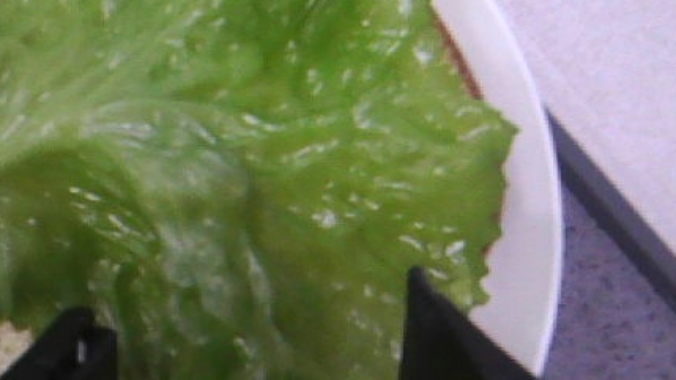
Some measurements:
From the hand camera, give the lettuce at [191, 119]'s vertical offset from the gripper centerline. Reply in plain English.

In the gripper's own frame, the lettuce at [191, 119]'s up/down displacement from the approach line is 1.0 in up.

Left or right of the claw is the lettuce at [191, 119]? Reply in plain English.

With respect to the fingers, the lettuce at [191, 119] is located on the left.

How far should the end effector advance along its axis to be level with the lettuce at [191, 119]? Reply in plain English.

The gripper's remaining advance to be level with the lettuce at [191, 119] is 1.4 in.

